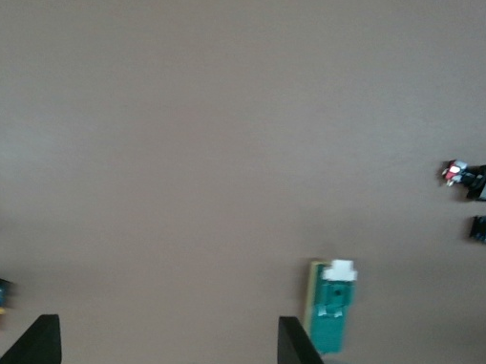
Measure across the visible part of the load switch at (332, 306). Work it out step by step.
True size: about 5.7 cm
Opposite edges: (304, 302), (348, 309)
Size in pixels = sqrt((348 - 304)^2 + (309 - 302)^2) = 45 px
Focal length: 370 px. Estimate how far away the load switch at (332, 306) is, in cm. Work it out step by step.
Distance from the camera = focal length * true size / size in pixels = 370 * 5.7 / 45 = 46.9 cm
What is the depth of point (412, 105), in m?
0.511
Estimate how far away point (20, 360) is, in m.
0.117
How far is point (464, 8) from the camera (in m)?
0.504
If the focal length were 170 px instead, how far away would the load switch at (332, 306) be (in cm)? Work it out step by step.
Distance from the camera = focal length * true size / size in pixels = 170 * 5.7 / 45 = 21.5 cm
